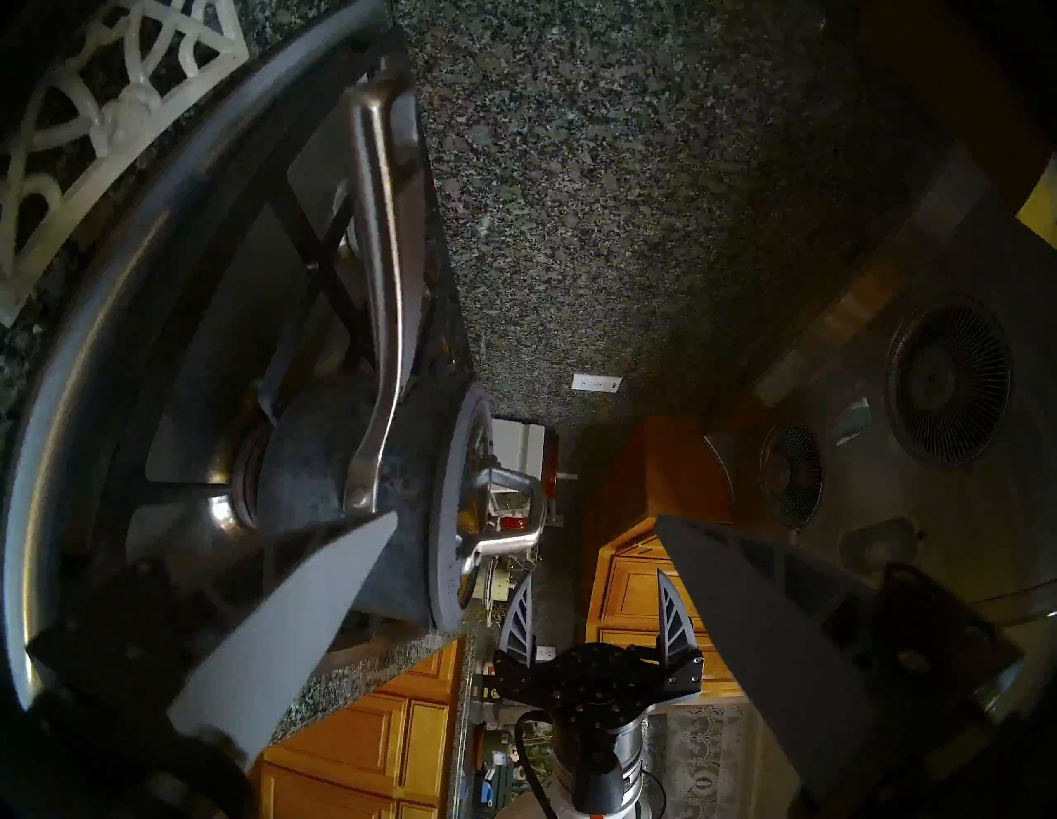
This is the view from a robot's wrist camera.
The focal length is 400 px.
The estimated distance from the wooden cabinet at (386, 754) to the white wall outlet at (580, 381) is 58.6 inches.
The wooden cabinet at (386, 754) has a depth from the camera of 49.2 inches.
